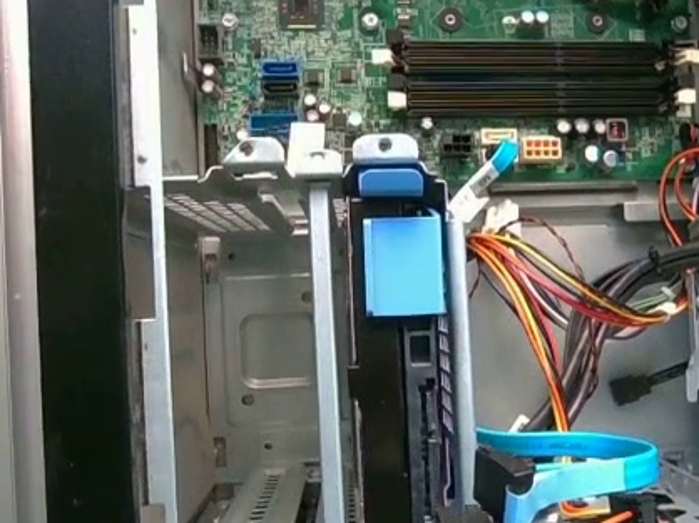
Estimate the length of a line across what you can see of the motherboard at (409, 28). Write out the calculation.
True size ≈ 24.0 cm
Edge pixels: (199, 28), (691, 28)
Size in pixels = 691 - 199 = 492 px
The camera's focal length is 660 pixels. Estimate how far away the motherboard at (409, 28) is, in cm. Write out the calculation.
Distance = focal length × true size / size in pixels = 660 × 24.0 / 492 = 32.2 cm
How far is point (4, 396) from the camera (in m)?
0.31
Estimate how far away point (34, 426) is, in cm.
31.2
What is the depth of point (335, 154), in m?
0.17
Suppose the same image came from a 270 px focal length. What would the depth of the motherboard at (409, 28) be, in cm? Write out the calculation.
Distance = focal length × true size / size in pixels = 270 × 24.0 / 492 = 13.2 cm
